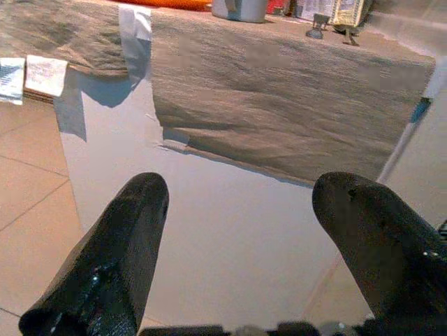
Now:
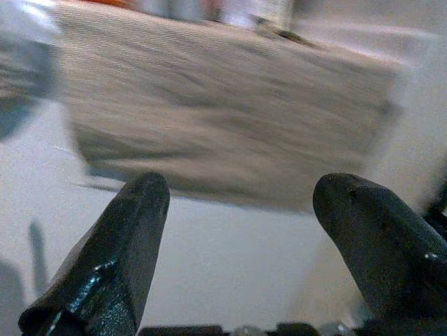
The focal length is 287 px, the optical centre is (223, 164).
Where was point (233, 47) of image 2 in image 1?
[277, 44]
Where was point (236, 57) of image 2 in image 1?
[279, 52]
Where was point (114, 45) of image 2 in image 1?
[189, 41]
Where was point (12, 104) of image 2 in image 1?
[120, 81]
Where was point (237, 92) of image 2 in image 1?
[278, 80]
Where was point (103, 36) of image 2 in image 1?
[182, 34]
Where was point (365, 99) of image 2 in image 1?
[394, 93]
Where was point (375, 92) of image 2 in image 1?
[404, 87]
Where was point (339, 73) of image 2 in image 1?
[369, 69]
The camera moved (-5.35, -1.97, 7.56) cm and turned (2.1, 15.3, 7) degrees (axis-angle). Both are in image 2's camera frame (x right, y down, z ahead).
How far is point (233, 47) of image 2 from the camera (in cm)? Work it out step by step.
Same point in image 1: (277, 44)
Lens distortion: small
Corrected for the turn = (277, 44) rotated by (-2.1, -15.3, -7) degrees = (186, 56)
Disparity in x = 186 - 233 = -47 px
Pixels from centre = 186 - 223 = -37 px
Depth = (focal length * move right - pixels from centre * move ahead) / disparity = (287 * (-5.35) - (-37) * 7.56) / (-47) = (-1535.45 - (-279.72)) / (-47) = -1255.73 / (-47) = 26.7 cm
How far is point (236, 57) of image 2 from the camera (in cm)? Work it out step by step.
Same point in image 1: (279, 52)
Lens distortion: small
Corrected for the turn = (279, 52) rotated by (-2.1, -15.3, -7) degrees = (188, 64)
Disparity in x = 188 - 236 = -48 px
Pixels from centre = 188 - 223 = -35 px
Depth = (focal length * move right - pixels from centre * move ahead) / disparity = (287 * (-5.35) - (-35) * 7.56) / (-48) = (-1535.45 - (-264.6)) / (-48) = -1270.85 / (-48) = 26.5 cm
